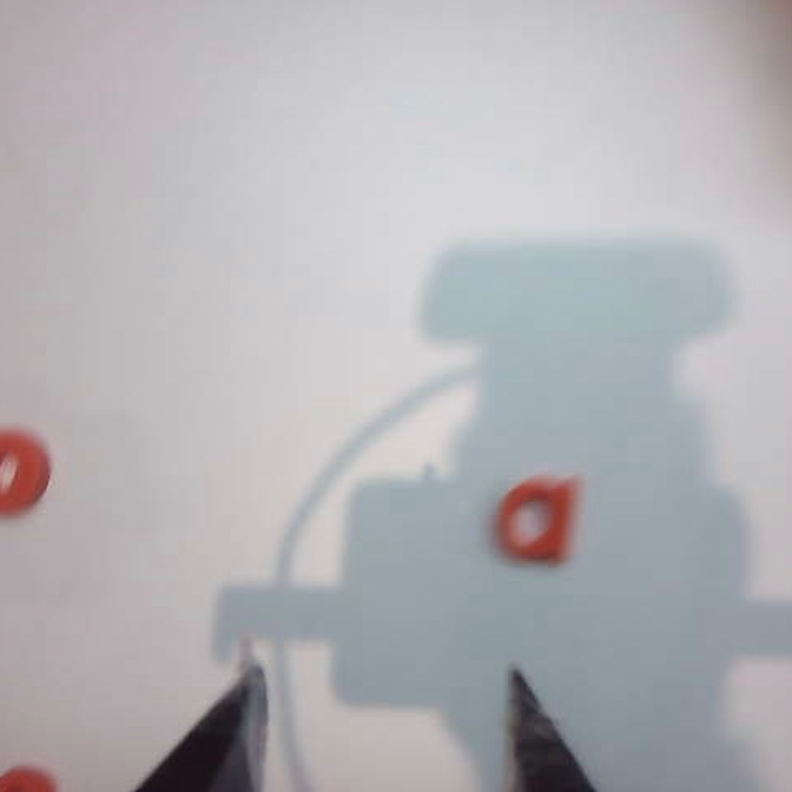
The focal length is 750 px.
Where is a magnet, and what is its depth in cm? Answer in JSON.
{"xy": [4, 444], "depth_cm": 22.9}
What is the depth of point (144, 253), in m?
0.231
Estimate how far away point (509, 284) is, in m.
0.220
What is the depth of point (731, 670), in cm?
21.2
